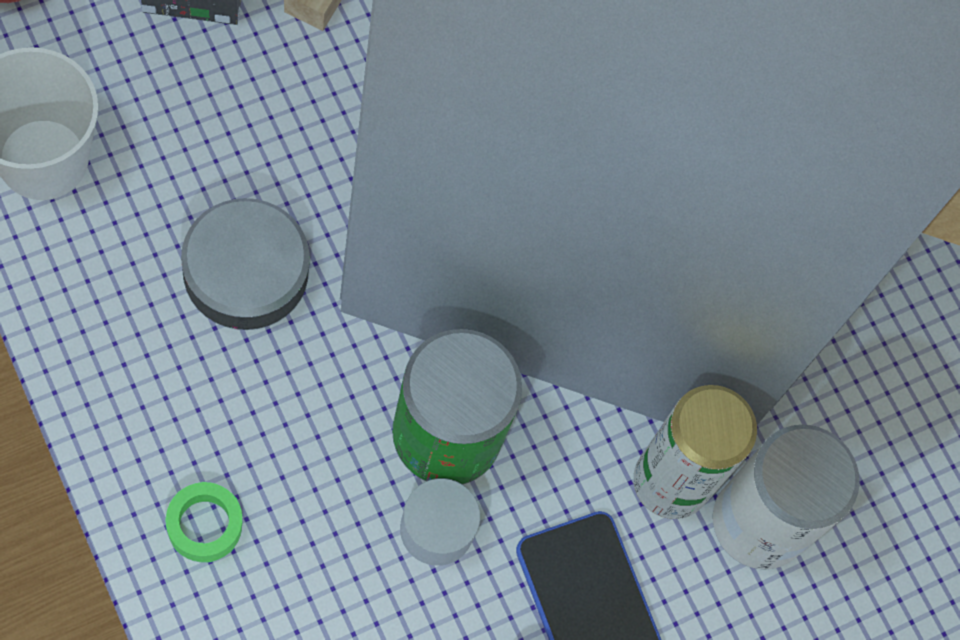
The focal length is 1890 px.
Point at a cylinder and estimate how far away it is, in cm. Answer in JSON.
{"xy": [439, 522], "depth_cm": 120.4}
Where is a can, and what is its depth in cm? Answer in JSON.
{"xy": [786, 497], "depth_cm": 114.4}
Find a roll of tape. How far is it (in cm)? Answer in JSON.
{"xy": [199, 496], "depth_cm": 121.4}
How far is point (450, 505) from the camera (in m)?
1.208
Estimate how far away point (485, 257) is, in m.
1.121
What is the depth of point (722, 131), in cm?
89.6
